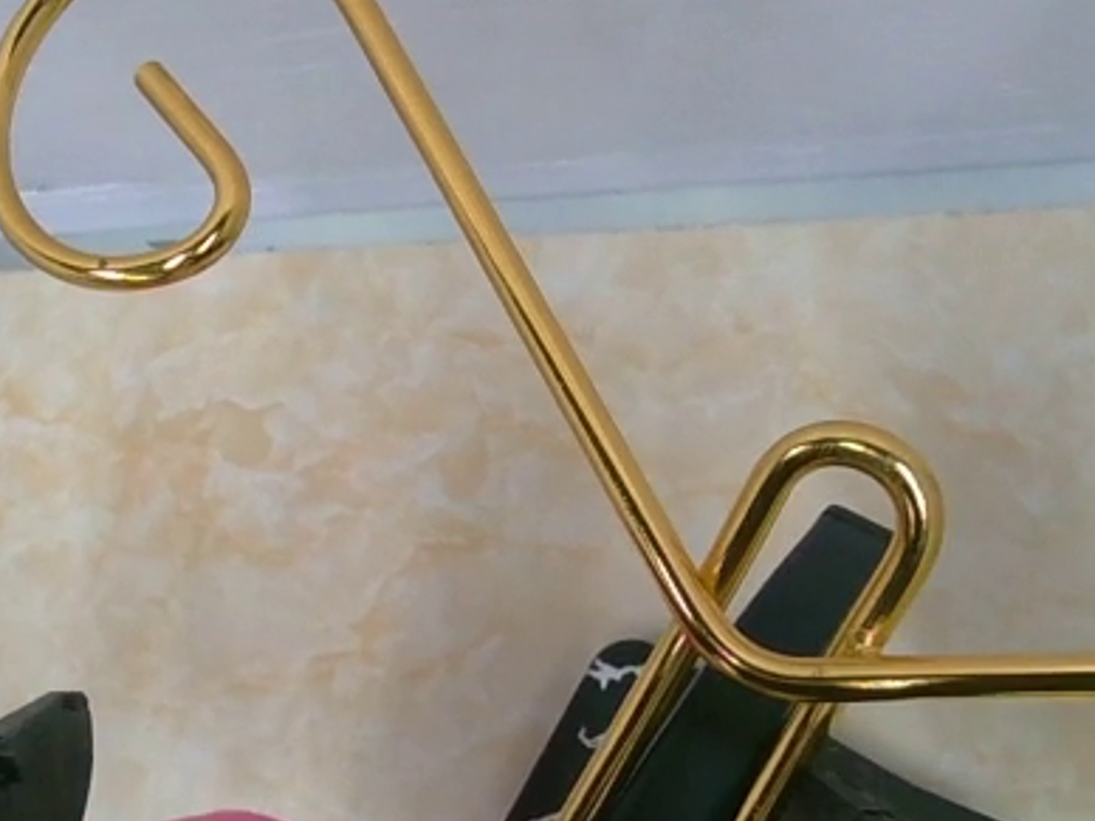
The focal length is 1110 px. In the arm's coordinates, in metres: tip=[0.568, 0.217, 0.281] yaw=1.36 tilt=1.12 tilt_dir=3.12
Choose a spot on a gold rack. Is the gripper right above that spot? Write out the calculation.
Gold rack: at (836, 684)
Spot straight below the gripper: (669, 759)
Gap right in the picture ≈ 0.054 m
Gap up in the picture ≈ 0.000 m
Picture right, in the arm's axes = (cos(yaw), sin(yaw)) = (cos(1.36), sin(1.36)) = (0.209, 0.978)
Picture up, in the arm's axes = (-sin(yaw), cos(yaw)) = (-0.978, 0.209)
Move = gap right × picture right + gap up × picture up = 0.054 × (0.209, 0.978) + 0.000 × (-0.978, 0.209) = (0.011, 0.053) m
New position = tip + move = (0.568, 0.217) + (0.011, 0.053) = (0.579, 0.270) m
Distance to move = √(0.011² + 0.053²) = 0.054 m
Lined up (within 0.02 m)? 0.054 ≥ 0.02, so no
